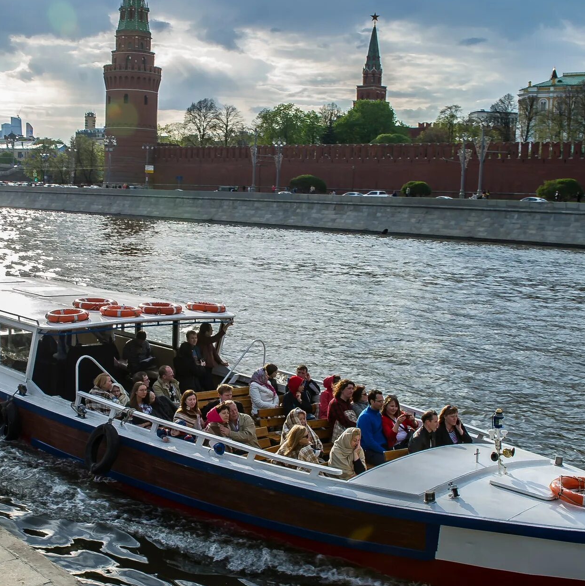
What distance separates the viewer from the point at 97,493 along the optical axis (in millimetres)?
9251

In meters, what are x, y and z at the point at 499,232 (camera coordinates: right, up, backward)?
(10.87, 3.19, -45.10)

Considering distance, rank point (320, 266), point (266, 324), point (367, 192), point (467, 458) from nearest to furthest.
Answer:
point (467, 458) < point (266, 324) < point (320, 266) < point (367, 192)

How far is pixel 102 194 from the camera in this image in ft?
226

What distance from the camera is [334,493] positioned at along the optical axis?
23.6 ft

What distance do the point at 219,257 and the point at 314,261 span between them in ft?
13.1

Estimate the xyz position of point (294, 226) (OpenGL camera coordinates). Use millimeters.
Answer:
(111, 4204, -54891)

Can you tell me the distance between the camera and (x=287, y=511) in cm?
754

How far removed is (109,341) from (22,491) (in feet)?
6.47

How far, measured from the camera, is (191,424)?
8702mm

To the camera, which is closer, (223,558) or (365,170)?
(223,558)

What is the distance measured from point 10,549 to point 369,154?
63.9 meters

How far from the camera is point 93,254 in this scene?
119ft

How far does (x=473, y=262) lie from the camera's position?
34.7 meters

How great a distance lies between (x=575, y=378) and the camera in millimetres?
15745

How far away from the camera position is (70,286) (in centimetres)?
1337

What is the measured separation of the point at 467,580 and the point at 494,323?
49.4ft

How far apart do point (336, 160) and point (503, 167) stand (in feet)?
49.8

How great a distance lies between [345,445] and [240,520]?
1285 millimetres

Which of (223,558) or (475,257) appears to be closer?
(223,558)

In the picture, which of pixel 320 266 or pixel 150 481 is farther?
pixel 320 266

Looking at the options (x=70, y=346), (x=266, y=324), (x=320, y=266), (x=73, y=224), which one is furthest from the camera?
(x=73, y=224)

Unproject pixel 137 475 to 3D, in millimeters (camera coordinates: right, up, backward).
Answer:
(-1574, -1855, -8873)
